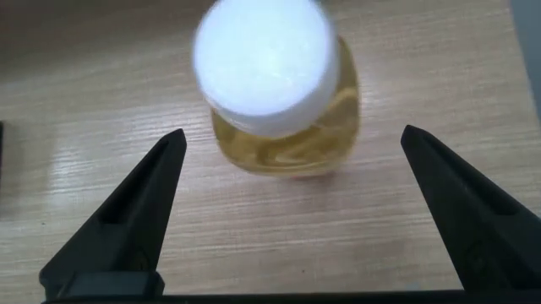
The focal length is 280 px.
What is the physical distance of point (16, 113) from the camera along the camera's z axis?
0.985ft

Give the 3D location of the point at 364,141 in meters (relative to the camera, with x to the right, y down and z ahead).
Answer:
(0.084, -0.008, 0.244)

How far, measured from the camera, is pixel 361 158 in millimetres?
242

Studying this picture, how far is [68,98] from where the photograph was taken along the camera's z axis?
293mm

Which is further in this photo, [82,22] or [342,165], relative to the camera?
[82,22]

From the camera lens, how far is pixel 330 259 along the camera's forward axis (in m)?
0.23

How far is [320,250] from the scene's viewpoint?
236 millimetres

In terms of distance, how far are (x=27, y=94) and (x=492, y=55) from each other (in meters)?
0.47

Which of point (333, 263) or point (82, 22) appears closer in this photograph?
point (333, 263)

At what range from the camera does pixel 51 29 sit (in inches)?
12.41

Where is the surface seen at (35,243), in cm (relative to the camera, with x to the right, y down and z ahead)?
(-23.0, 9.1, 26.8)

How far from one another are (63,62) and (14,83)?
6.3 centimetres

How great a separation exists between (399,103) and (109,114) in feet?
0.93

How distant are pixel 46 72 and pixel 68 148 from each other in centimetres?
9.8

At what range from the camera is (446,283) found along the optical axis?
0.737 feet

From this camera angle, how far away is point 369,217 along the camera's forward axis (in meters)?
0.23

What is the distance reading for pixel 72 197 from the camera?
0.27m

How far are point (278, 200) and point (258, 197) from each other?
18 millimetres

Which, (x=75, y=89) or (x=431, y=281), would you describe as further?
(x=75, y=89)

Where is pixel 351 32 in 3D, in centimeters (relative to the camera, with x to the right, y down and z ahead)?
(7.6, -11.1, 25.8)

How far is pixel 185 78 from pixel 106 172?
0.12 meters
